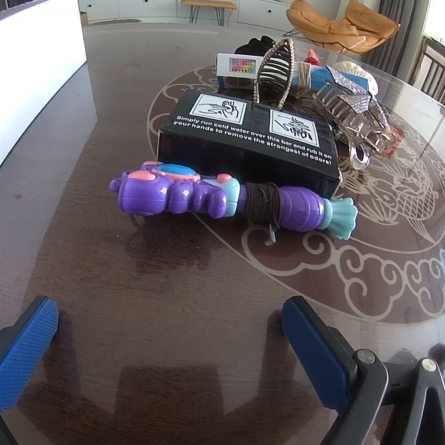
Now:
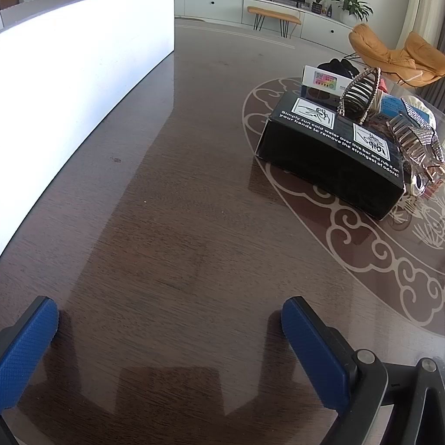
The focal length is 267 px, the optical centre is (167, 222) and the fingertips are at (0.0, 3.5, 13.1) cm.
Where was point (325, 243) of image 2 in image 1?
[241, 250]
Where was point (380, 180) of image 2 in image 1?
[305, 171]
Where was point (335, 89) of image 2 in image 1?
[254, 73]
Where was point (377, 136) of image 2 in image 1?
[302, 118]
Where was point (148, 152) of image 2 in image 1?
[49, 183]
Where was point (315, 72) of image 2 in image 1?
[229, 59]
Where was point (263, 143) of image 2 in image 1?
[161, 152]
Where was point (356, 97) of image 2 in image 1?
[273, 76]
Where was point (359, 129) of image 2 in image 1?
[278, 115]
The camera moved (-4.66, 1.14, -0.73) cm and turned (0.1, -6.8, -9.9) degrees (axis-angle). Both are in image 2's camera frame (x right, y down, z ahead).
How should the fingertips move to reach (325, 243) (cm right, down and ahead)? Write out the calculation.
In image 1: (241, 250)
Lens distortion: too large to triangulate
Estimated depth ≈ 15.4 cm
Right of the camera ≈ 10.4 cm
Down from the camera ≈ 1.4 cm
From the fingertips = (right, down, depth) − fingertips = (10.4, 1.4, 15.4) − (0.0, 3.5, 13.1) = (10.4, -2.1, 2.3) cm
Is that point where the fingertips would close? no
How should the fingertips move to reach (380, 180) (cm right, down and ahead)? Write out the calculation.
In image 1: (305, 171)
Lens distortion: too large to triangulate
Estimated depth ≈ 13.8 cm
Right of the camera ≈ 14.5 cm
Down from the camera ≈ -2.9 cm
From the fingertips = (right, down, depth) − fingertips = (14.5, -2.9, 13.8) − (0.0, 3.5, 13.1) = (14.5, -6.4, 0.7) cm
Is that point where the fingertips would close? no
